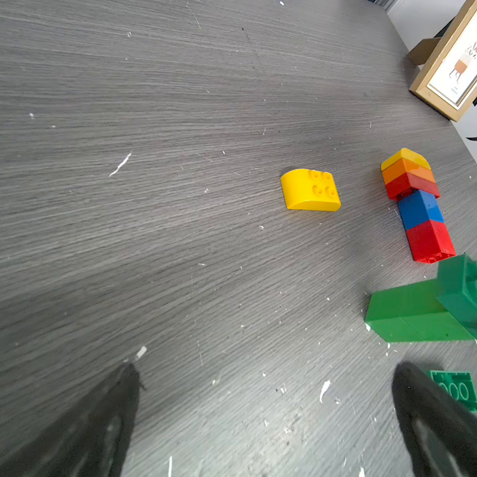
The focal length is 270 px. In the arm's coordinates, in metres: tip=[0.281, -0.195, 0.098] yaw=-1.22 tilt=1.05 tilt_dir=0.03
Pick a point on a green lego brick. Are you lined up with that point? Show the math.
Green lego brick: pixel (457, 383)
Where the gripper would land if lowered vertically: (195, 382)
Error right in the picture: about 0.245 m
Error up in the picture: about -0.001 m
Picture right, in the arm's axes = (cos(yaw), sin(yaw)) = (cos(-1.22), sin(-1.22)) = (0.344, -0.939)
Picture up, in the arm's axes = (-sin(yaw), cos(yaw)) = (0.939, 0.344)
Move = error right * picture right + error up * picture up = 0.245 * (0.344, -0.939) + (-0.001) * (0.939, 0.344) = (0.083, -0.230) m
Goal = tip + move = (0.281, -0.195) + (0.083, -0.230) = (0.364, -0.425) m
Distance to move = sqrt(0.083^2 + (-0.230)^2) = 0.245 m
Lined up (within 0.02 m)? 0.245 >= 0.02, so no
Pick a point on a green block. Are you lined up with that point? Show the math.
Green block: pixel (406, 315)
Where the gripper would land if lowered vertically: (195, 382)
Error right in the picture: about 0.149 m
Error up in the picture: about 0.043 m
Picture right, in the arm's axes = (cos(yaw), sin(yaw)) = (cos(-1.22), sin(-1.22)) = (0.344, -0.939)
Picture up, in the arm's axes = (-sin(yaw), cos(yaw)) = (0.939, 0.344)
Move = error right * picture right + error up * picture up = 0.149 * (0.344, -0.939) + 0.043 * (0.939, 0.344) = (0.092, -0.125) m
Goal = tip + move = (0.281, -0.195) + (0.092, -0.125) = (0.373, -0.320) m
Distance to move = sqrt(0.092^2 + (-0.125)^2) = 0.155 m
Lined up (within 0.02 m)? 0.155 >= 0.02, so no
